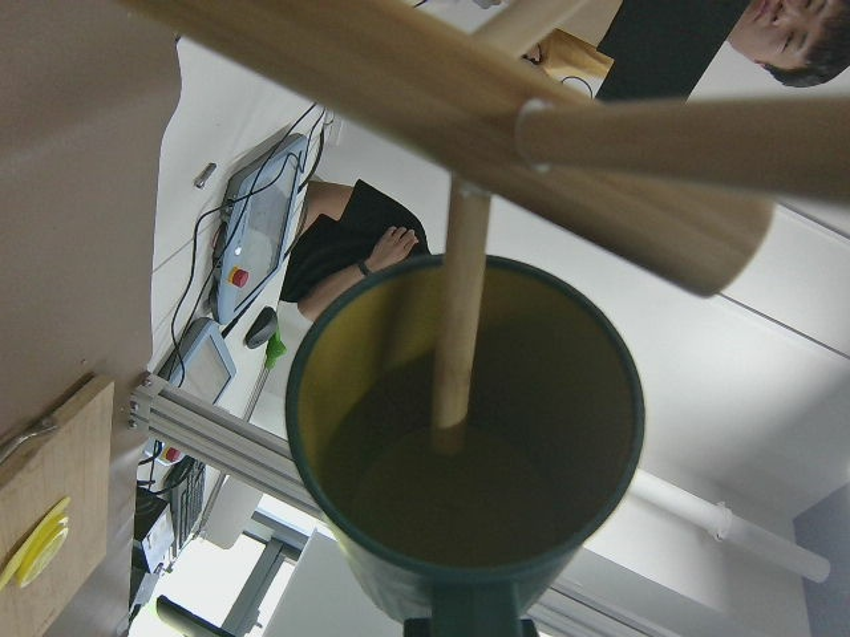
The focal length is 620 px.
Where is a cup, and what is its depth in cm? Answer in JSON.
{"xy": [456, 540], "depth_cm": 16.9}
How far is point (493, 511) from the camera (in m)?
0.175
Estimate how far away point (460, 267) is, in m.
0.131
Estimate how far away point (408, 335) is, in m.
0.165
